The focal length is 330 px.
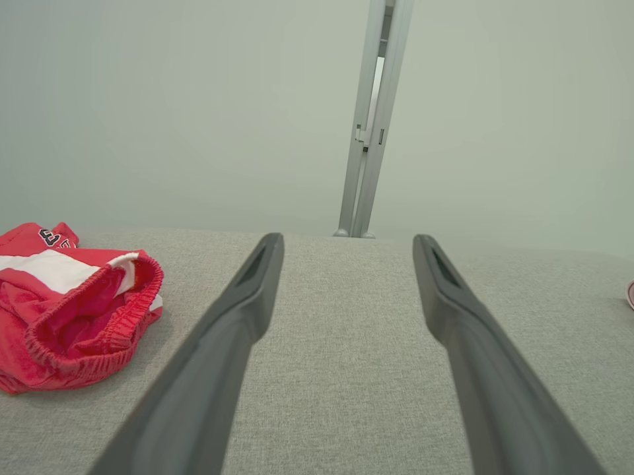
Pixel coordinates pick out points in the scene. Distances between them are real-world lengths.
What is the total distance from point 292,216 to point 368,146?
0.252 m

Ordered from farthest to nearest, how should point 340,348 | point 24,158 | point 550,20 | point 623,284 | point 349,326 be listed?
point 24,158
point 550,20
point 623,284
point 349,326
point 340,348

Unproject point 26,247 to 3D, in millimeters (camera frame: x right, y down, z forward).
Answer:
(-324, 11, 368)

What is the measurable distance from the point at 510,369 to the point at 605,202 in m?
1.116

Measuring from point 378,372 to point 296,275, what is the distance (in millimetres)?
154

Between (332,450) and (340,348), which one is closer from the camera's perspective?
(332,450)

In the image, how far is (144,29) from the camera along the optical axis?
2.004 feet

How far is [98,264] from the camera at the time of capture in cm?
29.8

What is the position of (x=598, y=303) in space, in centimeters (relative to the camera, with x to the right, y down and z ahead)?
(37.5, 8.9, 40.1)

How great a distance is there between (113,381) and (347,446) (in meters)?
0.176

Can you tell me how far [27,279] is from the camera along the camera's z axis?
10.48 inches

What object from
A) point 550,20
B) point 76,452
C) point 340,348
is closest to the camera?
point 76,452

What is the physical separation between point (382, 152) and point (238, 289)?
718 mm

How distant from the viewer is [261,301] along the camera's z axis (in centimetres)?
8.2

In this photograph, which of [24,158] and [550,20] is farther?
[24,158]

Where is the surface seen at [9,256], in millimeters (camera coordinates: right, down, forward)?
(-333, 21, 356)

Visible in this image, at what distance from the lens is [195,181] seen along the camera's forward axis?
0.751 metres

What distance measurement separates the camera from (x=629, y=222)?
0.882 meters

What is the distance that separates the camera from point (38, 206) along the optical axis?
751 millimetres

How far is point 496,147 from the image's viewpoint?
75.5cm

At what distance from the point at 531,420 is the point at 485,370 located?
1.2cm

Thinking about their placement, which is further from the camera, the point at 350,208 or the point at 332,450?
the point at 350,208

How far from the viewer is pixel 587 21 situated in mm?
637
